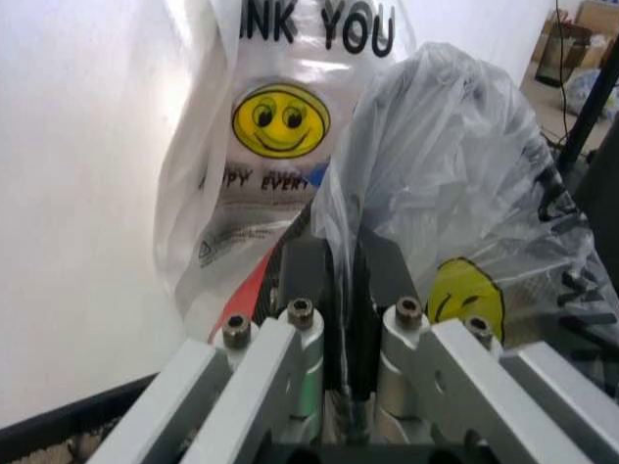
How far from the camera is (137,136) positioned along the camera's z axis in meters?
0.34

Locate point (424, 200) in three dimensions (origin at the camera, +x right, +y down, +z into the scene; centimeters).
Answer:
(6.0, -1.2, 16.5)

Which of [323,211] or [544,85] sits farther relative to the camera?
[544,85]

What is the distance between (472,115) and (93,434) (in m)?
0.57

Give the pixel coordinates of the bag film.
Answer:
[349,291]

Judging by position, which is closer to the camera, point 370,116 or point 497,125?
point 370,116

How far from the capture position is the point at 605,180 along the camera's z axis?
0.62 meters

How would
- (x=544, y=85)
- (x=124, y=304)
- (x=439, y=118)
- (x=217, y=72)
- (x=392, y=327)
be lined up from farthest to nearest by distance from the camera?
1. (x=544, y=85)
2. (x=124, y=304)
3. (x=217, y=72)
4. (x=439, y=118)
5. (x=392, y=327)

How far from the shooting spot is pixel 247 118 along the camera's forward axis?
14.42 inches

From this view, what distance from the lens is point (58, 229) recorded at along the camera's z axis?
1.113 ft

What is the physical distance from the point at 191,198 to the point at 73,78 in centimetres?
13.1

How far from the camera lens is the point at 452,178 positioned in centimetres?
16.7

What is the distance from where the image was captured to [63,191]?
12.84 inches

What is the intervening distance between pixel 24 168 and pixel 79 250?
84 mm

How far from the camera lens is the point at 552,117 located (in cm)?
188.7

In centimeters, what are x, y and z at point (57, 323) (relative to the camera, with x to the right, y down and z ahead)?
(-31.0, 8.4, 38.3)

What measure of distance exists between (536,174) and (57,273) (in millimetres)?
460

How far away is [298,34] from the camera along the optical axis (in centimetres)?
34.4
